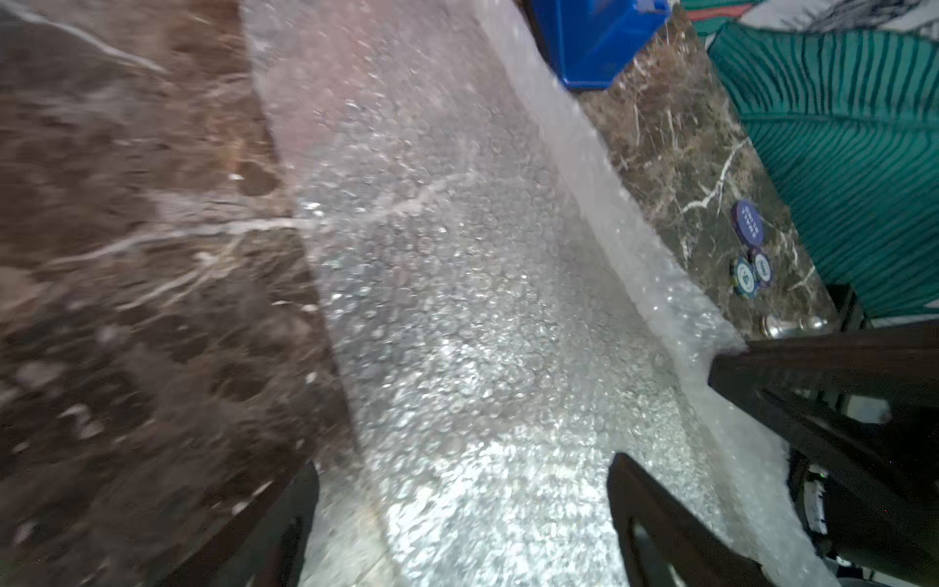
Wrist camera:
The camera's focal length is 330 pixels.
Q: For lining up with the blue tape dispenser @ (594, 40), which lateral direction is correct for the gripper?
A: right
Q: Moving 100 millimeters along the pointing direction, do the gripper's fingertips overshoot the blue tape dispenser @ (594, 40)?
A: no
